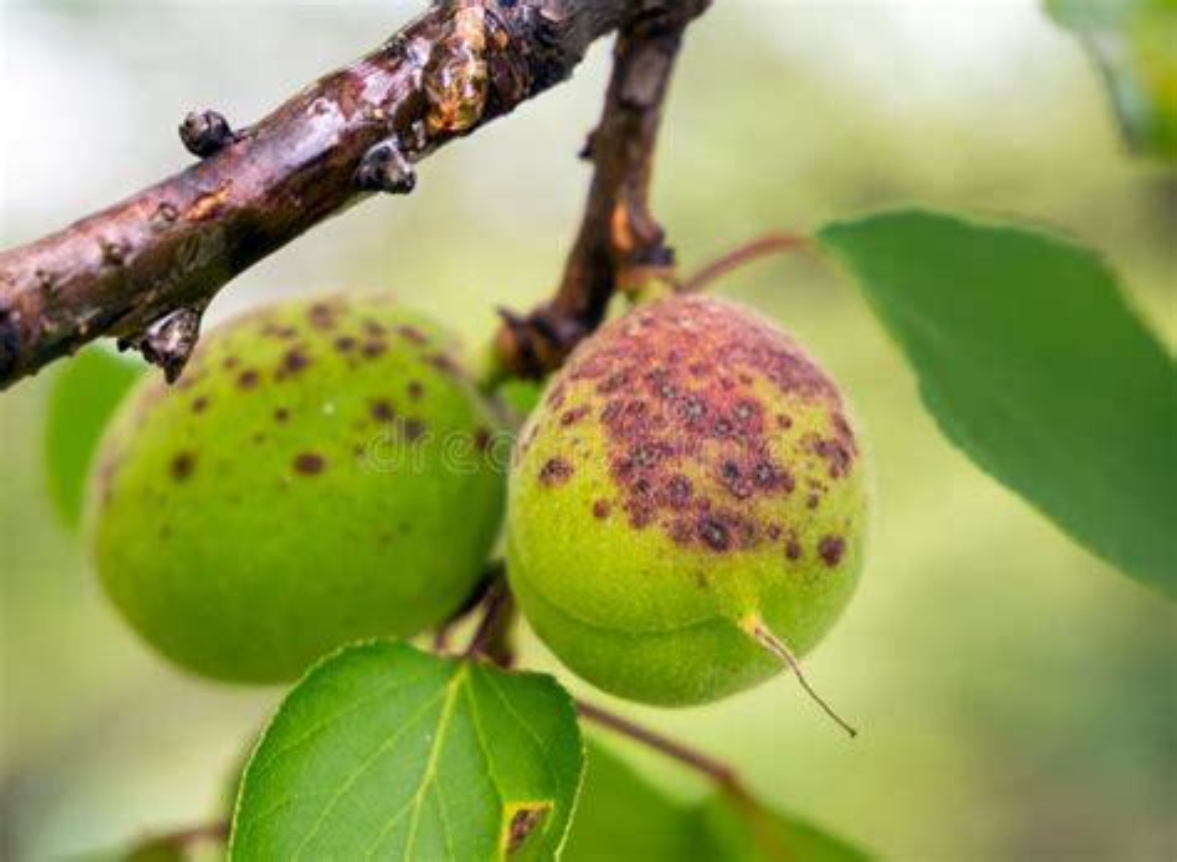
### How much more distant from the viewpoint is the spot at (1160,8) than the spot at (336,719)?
~74 mm.

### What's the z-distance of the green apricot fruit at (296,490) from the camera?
~196 mm.

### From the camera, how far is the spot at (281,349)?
~205 mm.

